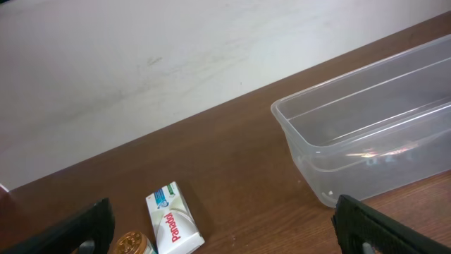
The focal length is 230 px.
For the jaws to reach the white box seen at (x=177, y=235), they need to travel 5.7 centimeters left, 16.3 centimeters down and 11.7 centimeters forward.
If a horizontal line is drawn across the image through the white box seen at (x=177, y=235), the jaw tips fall above it.
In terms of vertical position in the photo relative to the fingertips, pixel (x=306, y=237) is further down.
